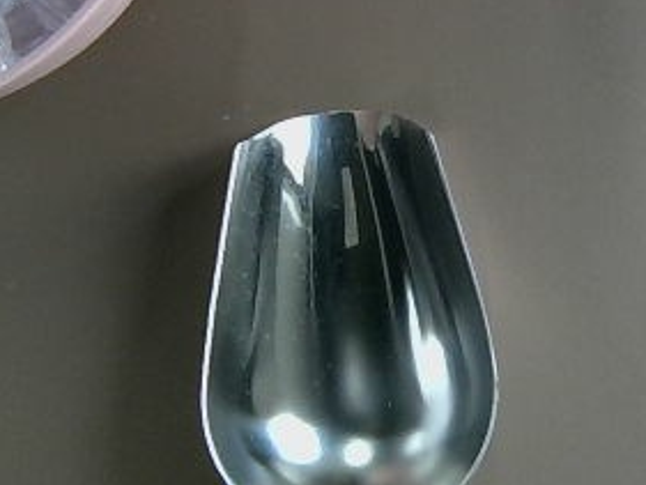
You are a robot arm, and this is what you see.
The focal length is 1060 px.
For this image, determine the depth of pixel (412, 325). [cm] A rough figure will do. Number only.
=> 37
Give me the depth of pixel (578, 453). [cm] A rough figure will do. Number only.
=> 39
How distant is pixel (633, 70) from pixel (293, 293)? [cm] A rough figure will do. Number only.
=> 15
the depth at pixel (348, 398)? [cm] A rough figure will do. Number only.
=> 37
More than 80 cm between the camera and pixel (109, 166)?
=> No
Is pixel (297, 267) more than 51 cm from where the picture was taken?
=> No
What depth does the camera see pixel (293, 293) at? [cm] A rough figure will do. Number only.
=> 37
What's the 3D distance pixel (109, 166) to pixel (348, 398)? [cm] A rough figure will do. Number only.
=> 12
